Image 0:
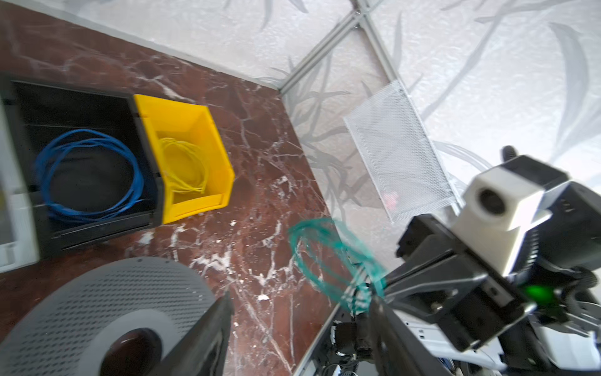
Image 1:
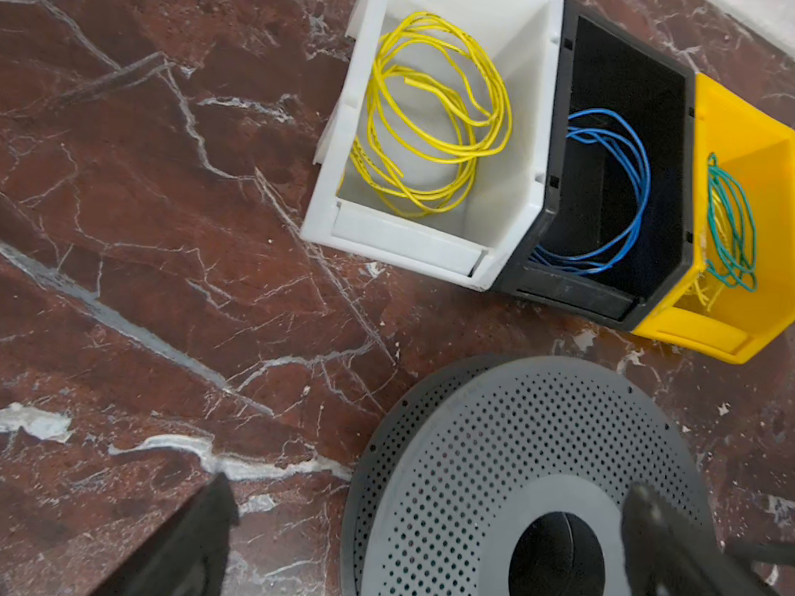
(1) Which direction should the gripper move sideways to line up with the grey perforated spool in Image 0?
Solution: left
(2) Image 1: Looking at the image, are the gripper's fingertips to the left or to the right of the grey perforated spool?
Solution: left
